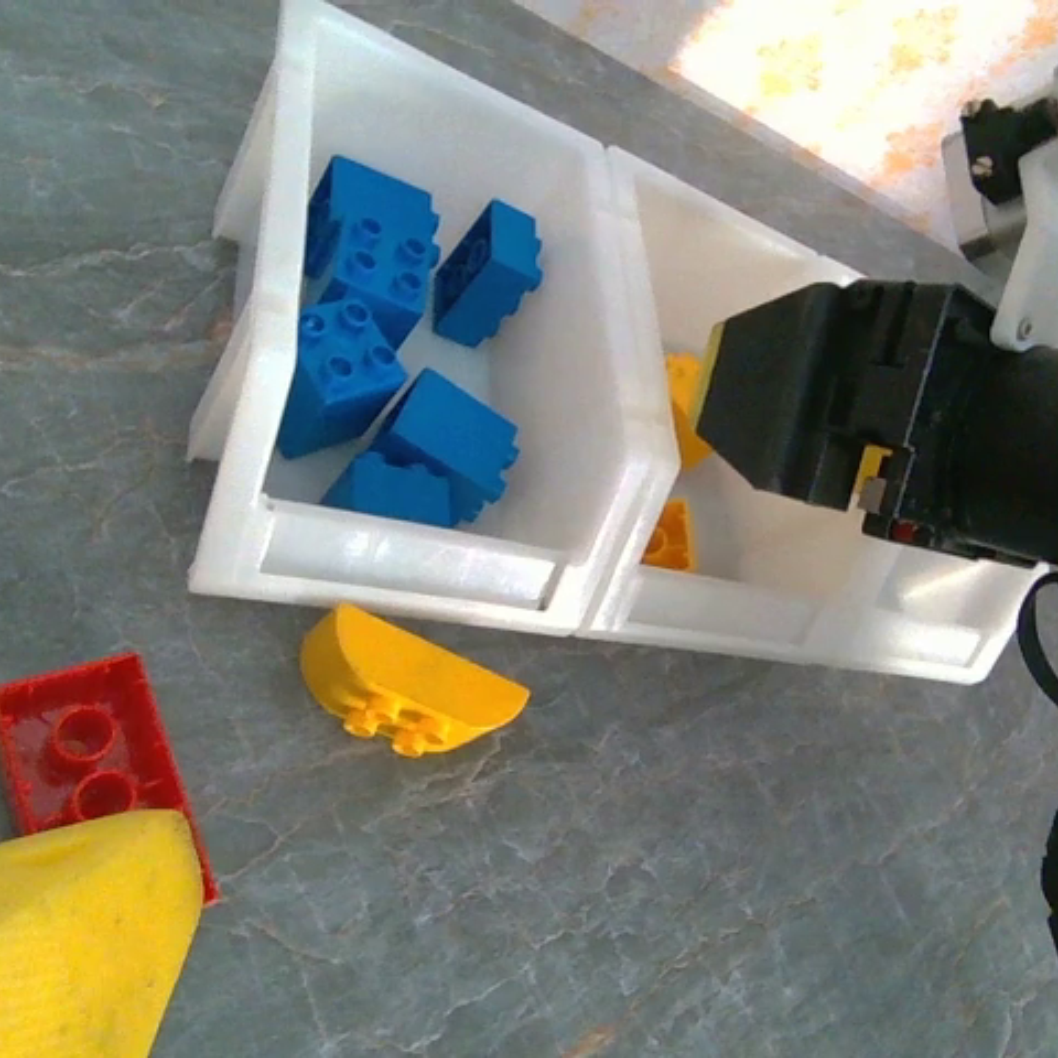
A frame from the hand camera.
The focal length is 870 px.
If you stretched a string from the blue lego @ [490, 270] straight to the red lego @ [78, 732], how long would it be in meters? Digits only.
0.201

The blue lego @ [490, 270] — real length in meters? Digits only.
0.057

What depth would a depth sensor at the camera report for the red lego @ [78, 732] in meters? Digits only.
0.203

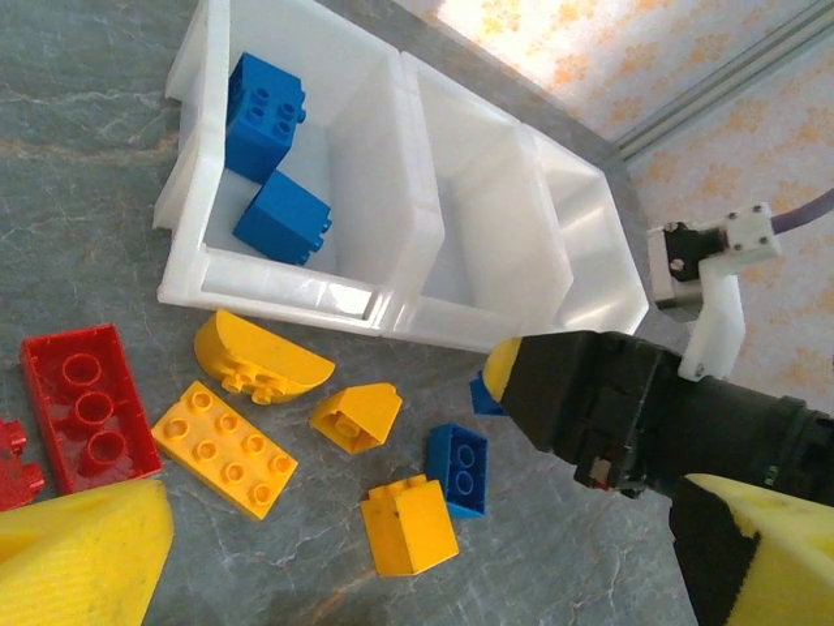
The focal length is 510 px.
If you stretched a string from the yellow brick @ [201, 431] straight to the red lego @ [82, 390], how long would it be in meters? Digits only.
0.051

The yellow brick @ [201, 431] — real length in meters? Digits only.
0.063

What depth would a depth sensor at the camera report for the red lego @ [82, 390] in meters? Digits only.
0.197

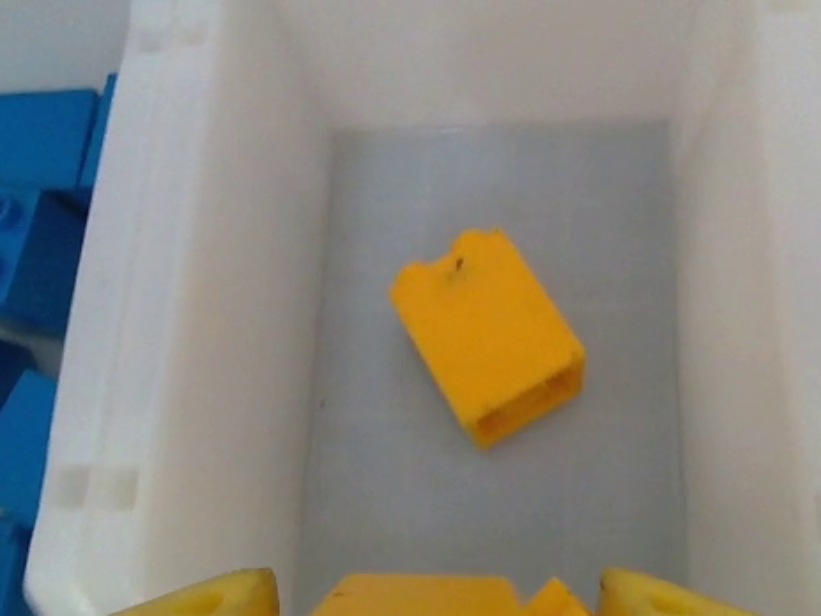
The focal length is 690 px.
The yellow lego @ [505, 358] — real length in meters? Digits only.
0.047

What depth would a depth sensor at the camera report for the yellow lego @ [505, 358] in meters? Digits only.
0.154

